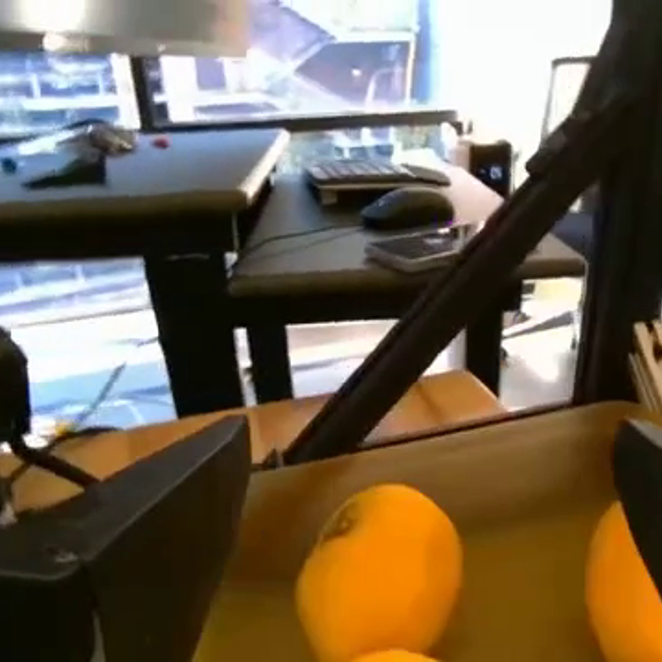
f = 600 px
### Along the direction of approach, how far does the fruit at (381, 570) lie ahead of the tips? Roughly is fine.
4 inches.

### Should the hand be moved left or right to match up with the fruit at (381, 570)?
Left.

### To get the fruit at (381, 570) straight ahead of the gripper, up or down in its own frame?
Down.

